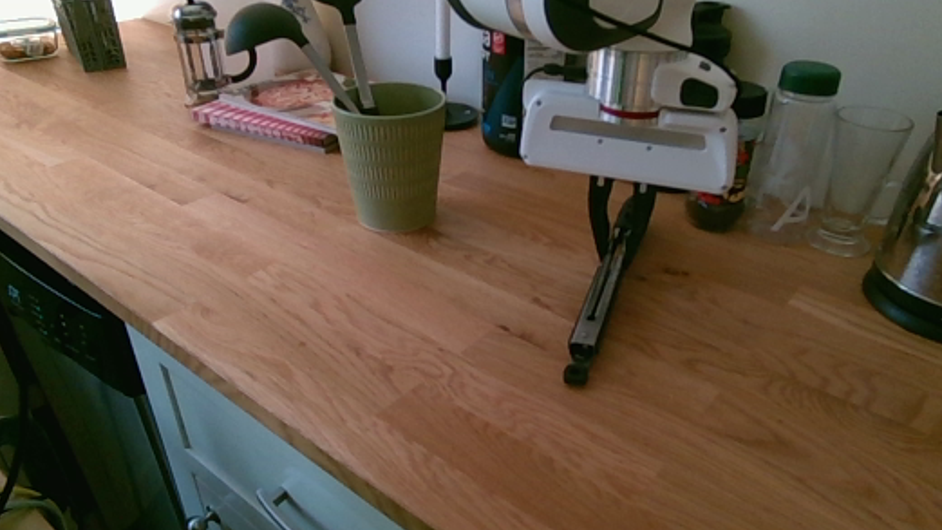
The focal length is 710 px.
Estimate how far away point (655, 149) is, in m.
0.634
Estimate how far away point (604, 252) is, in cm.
71.4
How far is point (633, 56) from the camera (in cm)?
57.9
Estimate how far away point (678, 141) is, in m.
0.626
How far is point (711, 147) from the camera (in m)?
0.615
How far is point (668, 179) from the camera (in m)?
0.643
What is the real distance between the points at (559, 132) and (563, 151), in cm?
1.8
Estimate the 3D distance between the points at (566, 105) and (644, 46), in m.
0.095
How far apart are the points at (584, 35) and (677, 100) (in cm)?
12.0
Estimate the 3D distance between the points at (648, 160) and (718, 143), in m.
0.063
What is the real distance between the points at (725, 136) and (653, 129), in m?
0.063
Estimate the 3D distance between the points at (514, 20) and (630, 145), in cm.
16.7
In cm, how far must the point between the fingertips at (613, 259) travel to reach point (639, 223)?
5.5
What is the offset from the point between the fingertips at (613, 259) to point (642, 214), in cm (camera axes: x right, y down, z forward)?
1.9, -4.2, -4.6
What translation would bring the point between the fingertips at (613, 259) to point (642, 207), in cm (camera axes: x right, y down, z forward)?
1.8, -4.9, -4.9
